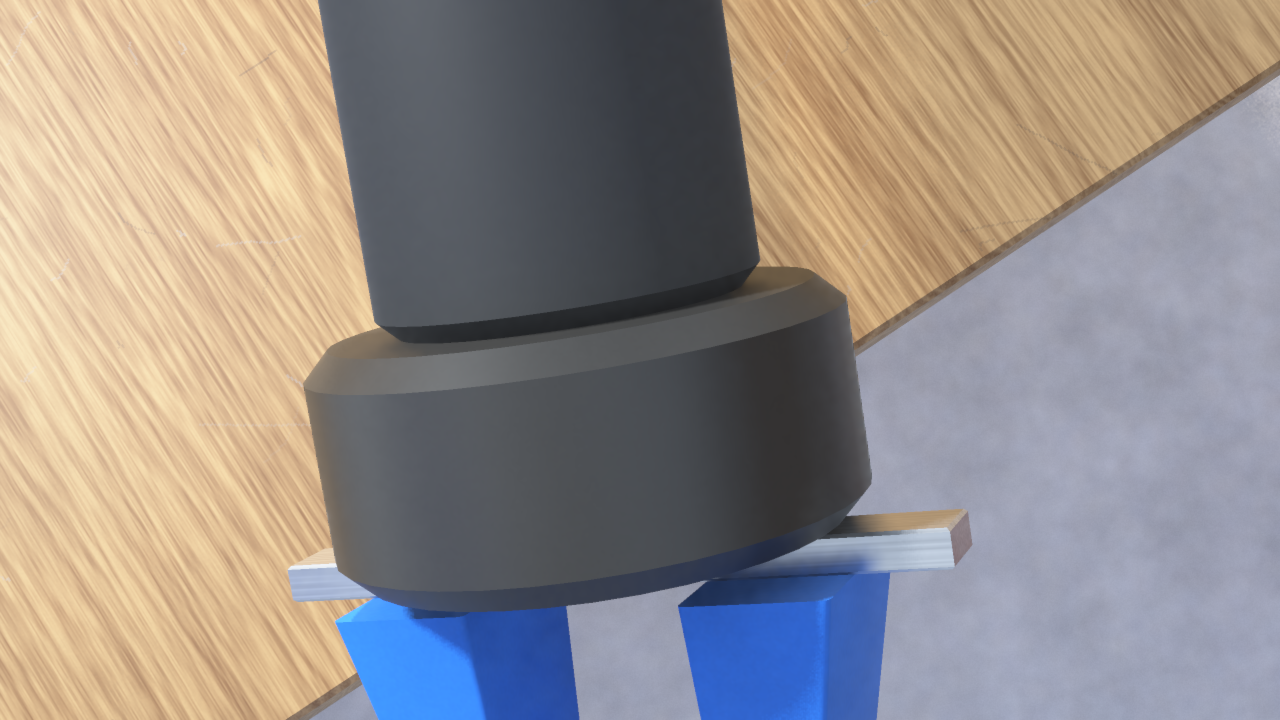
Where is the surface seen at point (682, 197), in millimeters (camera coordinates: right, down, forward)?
(6, -22, 261)

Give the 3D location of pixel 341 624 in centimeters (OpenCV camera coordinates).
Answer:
(-4.5, 4.0, 28.9)

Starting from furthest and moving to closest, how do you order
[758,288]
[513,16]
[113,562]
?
[113,562] > [758,288] > [513,16]

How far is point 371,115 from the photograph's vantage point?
10.33 inches

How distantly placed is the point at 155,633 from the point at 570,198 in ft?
1.20

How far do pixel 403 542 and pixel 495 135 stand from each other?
56mm

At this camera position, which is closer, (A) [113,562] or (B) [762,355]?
(B) [762,355]

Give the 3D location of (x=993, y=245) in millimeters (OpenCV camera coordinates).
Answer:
(109, -35, 591)

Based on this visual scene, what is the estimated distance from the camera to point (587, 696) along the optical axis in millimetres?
1289

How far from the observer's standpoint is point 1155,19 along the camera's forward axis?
23.66 inches

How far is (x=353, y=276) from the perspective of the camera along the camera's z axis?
0.59 meters

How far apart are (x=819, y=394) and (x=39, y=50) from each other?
0.41m

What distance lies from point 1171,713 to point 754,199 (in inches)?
32.02

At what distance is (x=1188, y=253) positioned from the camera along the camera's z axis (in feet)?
4.37

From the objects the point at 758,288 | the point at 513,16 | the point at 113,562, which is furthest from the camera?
the point at 113,562

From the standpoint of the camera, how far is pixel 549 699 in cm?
30.4

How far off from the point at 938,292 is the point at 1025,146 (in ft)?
0.18

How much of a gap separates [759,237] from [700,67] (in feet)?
1.08

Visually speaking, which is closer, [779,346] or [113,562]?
[779,346]

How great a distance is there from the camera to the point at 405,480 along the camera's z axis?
255 mm

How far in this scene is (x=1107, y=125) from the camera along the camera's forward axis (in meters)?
0.60

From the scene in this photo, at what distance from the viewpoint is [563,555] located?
249mm

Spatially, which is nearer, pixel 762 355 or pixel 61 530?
pixel 762 355
